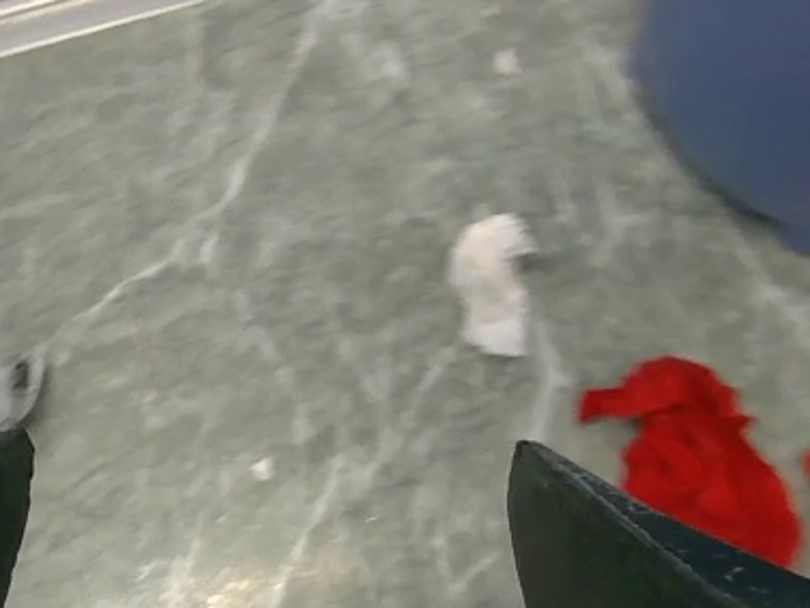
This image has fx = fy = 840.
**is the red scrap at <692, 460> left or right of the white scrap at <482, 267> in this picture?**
right

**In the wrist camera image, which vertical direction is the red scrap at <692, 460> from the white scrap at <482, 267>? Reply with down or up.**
down

